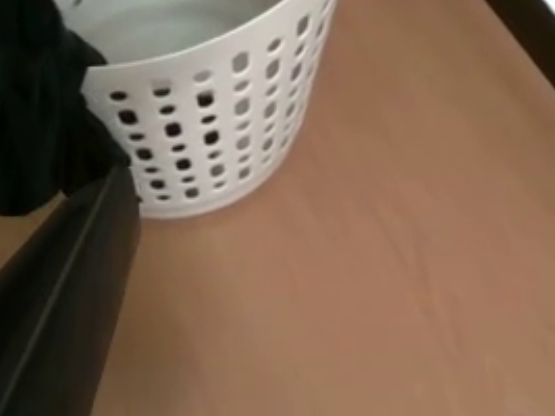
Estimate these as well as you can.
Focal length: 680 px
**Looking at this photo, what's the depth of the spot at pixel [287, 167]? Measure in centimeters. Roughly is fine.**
85cm

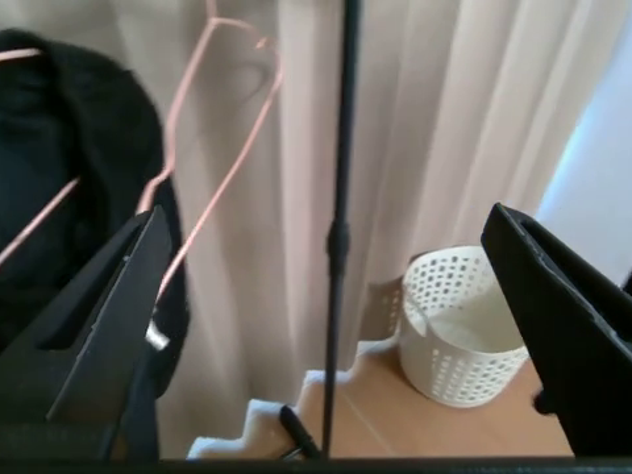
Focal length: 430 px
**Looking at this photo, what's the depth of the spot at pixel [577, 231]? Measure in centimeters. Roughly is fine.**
140cm

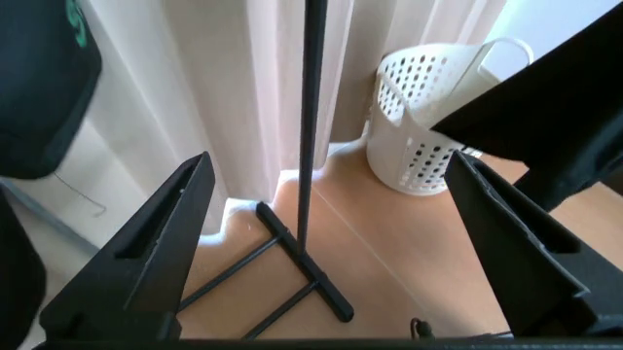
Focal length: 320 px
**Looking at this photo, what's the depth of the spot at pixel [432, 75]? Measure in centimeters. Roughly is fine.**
103cm

